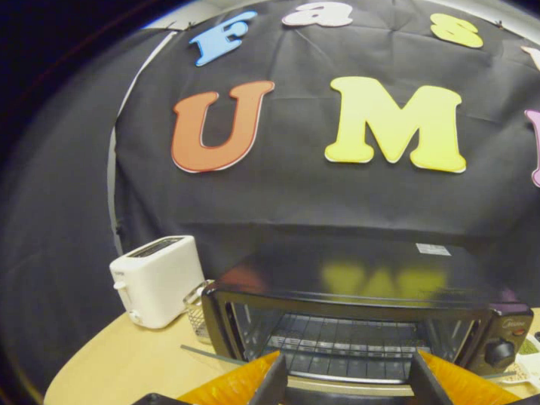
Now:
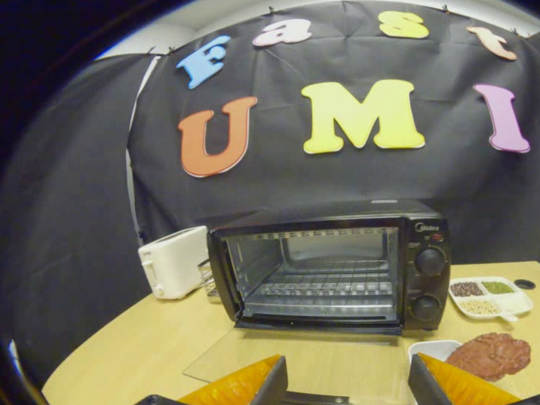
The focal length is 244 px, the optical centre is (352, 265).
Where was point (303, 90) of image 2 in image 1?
[333, 82]
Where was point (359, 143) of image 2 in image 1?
[392, 157]
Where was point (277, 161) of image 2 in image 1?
[288, 163]
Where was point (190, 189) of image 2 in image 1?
[178, 186]
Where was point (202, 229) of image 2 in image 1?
[189, 242]
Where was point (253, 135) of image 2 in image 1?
[262, 128]
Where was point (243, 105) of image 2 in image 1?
[256, 91]
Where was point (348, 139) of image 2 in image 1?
[379, 150]
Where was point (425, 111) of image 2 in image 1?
[470, 130]
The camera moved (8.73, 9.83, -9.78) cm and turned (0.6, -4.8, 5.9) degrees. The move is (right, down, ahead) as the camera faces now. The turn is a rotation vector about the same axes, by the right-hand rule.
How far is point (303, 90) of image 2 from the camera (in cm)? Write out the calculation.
Same point in image 1: (333, 82)
Lens distortion: too large to triangulate
Estimated depth: about 55.2 cm
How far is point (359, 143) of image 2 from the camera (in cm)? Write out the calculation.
Same point in image 1: (392, 157)
Lens distortion: too large to triangulate
Estimated depth: about 60.6 cm
